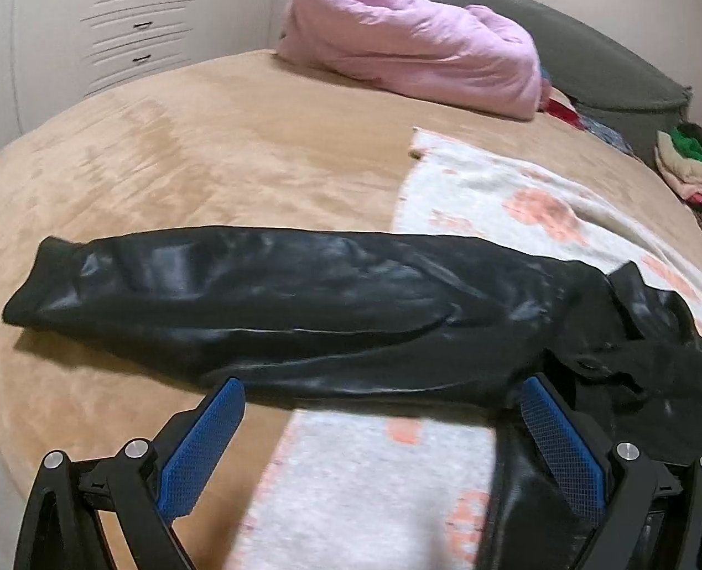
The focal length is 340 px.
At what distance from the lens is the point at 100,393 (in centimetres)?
17.0

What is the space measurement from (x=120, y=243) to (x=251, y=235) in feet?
0.370

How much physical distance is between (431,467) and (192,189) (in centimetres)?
35.1

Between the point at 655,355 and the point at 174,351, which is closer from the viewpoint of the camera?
the point at 174,351

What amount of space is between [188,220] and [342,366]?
21.8 cm

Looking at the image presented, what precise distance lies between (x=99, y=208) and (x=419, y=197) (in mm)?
380

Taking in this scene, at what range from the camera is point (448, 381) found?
0.195 m

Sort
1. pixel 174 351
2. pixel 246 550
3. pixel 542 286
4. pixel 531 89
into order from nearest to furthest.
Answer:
pixel 246 550 → pixel 174 351 → pixel 542 286 → pixel 531 89

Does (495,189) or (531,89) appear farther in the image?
(531,89)

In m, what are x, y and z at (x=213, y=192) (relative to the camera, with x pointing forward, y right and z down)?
(0.344, -0.152, -0.100)

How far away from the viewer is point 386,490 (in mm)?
160

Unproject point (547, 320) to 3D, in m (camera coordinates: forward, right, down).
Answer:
(0.247, 0.162, 0.030)

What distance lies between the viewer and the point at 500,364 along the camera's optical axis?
0.206m

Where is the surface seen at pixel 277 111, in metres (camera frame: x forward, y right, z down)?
(0.556, -0.139, -0.315)

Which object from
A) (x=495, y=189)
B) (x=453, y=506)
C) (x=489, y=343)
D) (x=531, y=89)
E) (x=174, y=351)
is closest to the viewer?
(x=453, y=506)

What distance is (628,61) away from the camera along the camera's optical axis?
112.3 centimetres

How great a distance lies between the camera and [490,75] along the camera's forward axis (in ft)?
2.458

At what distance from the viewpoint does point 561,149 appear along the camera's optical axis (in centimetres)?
80.7

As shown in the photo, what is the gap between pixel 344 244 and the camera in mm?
284

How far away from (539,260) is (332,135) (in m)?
0.369

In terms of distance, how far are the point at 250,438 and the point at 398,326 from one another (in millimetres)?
120

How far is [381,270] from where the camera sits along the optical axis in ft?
0.876

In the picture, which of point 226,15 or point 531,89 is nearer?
point 531,89
